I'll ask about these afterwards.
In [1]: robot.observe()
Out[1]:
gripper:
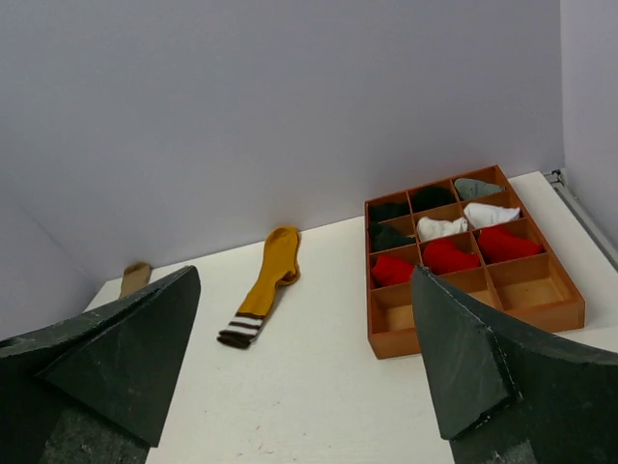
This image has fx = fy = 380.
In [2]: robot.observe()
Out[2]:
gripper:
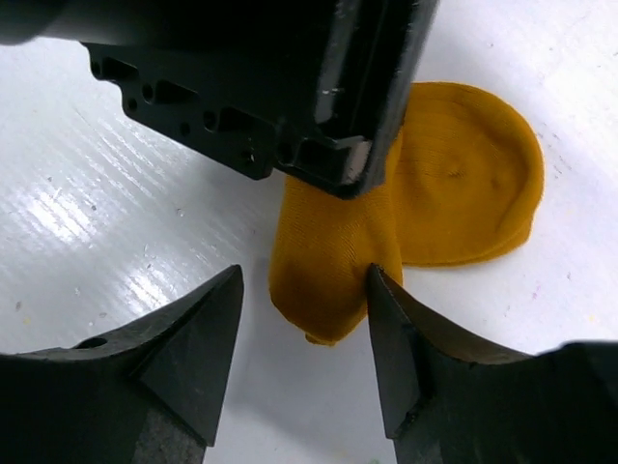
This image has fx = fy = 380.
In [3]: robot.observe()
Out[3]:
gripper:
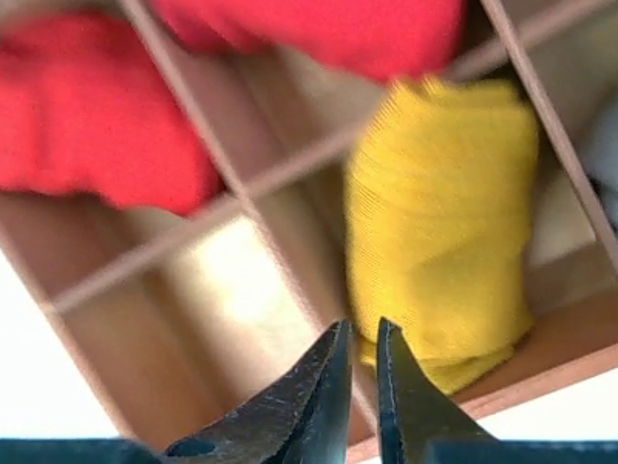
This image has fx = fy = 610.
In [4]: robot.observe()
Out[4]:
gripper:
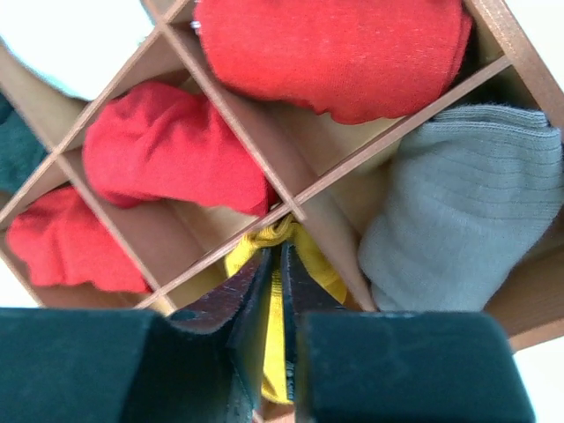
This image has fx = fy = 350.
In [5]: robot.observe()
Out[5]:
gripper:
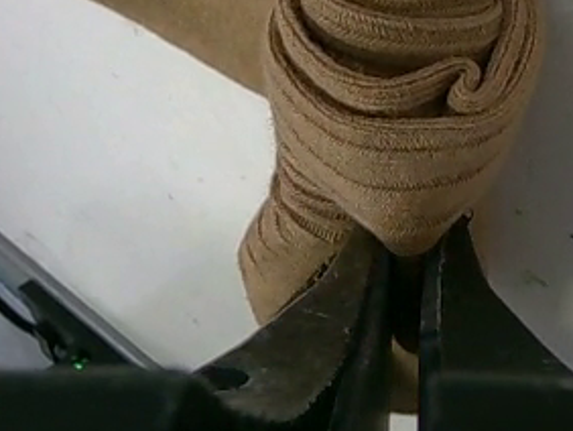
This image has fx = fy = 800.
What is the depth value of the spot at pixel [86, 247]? 44.5 centimetres.
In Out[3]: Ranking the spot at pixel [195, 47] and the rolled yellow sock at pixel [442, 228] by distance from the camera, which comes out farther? The spot at pixel [195, 47].
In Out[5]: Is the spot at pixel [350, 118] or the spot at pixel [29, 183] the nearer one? The spot at pixel [350, 118].
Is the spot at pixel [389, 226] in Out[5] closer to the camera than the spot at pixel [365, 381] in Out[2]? Yep.
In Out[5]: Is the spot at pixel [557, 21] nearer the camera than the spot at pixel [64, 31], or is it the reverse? The spot at pixel [557, 21].
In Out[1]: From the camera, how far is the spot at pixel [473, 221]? 61.4 centimetres.
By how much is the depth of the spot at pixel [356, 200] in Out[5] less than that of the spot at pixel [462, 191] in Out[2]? 4.7 centimetres.
